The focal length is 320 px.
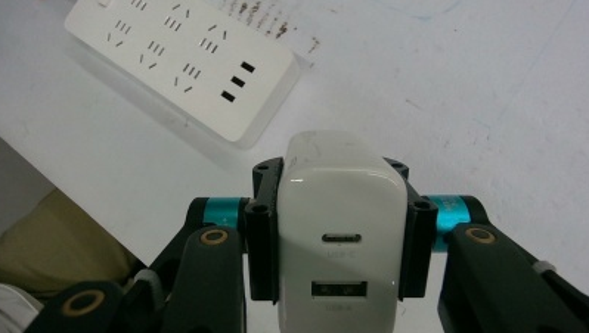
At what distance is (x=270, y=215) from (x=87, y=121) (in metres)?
0.309

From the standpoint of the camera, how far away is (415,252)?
0.082 meters

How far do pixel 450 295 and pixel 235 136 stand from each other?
0.655 feet

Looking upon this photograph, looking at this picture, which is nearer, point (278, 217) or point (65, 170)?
point (278, 217)

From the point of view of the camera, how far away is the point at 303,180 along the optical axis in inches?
2.92

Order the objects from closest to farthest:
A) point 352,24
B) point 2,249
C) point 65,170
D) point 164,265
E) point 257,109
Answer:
point 164,265
point 257,109
point 352,24
point 65,170
point 2,249

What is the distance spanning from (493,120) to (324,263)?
0.725 ft

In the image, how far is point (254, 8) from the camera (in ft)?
0.955

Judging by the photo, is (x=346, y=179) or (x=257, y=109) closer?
(x=346, y=179)

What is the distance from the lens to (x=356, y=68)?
0.265m

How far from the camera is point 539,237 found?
0.730 feet

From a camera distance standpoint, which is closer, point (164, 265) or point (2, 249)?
point (164, 265)

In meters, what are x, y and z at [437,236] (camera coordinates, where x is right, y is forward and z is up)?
(0.038, 0.084, -0.018)

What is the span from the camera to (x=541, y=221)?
22.4 cm

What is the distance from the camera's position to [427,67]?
254mm

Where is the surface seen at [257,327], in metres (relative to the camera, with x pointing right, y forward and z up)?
(-0.029, 0.253, -0.128)

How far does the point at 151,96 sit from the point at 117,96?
37 mm

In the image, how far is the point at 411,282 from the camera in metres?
0.084

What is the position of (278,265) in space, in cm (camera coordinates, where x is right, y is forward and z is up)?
(-0.4, 8.3, -2.6)

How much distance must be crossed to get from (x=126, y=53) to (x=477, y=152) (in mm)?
299

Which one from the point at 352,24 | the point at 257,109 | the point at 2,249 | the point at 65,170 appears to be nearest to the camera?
the point at 257,109

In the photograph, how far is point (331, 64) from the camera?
0.270 meters

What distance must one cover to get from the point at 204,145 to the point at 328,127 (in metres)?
0.110
